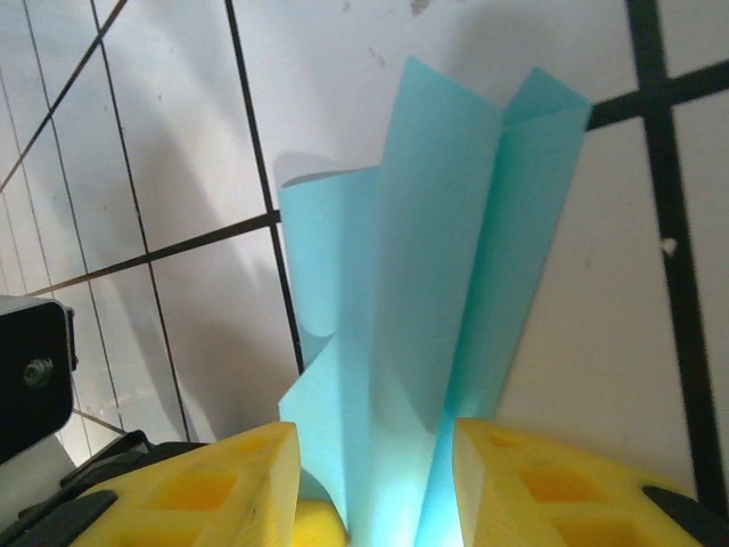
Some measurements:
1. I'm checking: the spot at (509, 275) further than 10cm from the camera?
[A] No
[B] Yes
[A] No
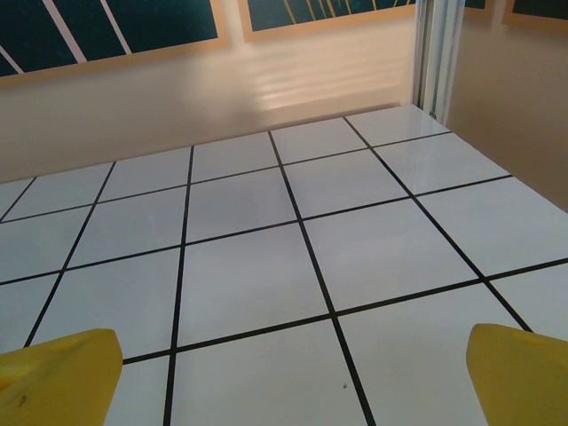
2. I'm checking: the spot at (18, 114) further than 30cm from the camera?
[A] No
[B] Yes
[B] Yes
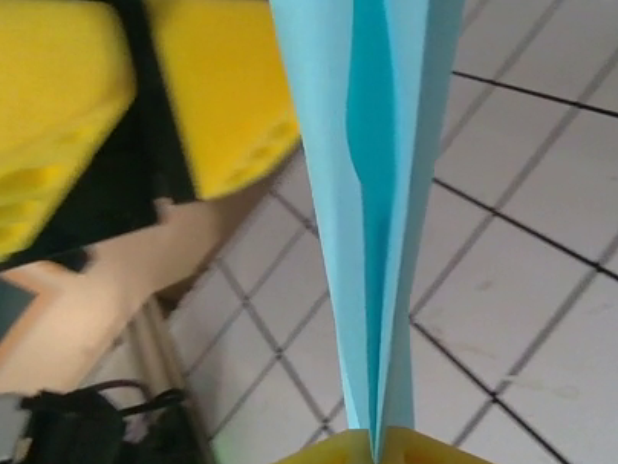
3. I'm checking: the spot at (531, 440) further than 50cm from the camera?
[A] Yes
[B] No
[B] No
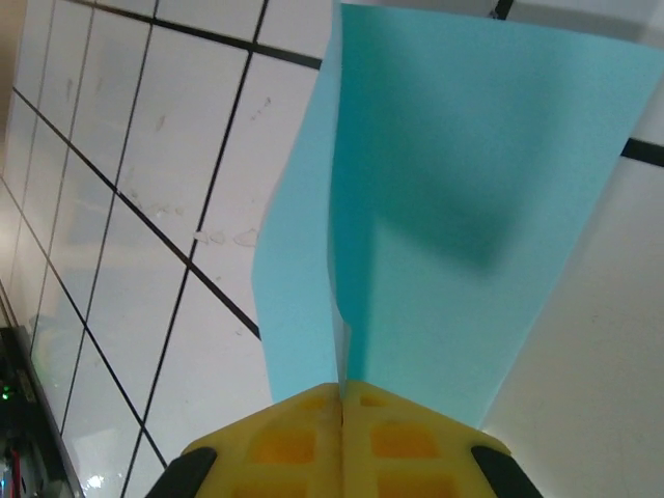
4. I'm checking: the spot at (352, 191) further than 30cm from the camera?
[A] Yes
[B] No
[B] No
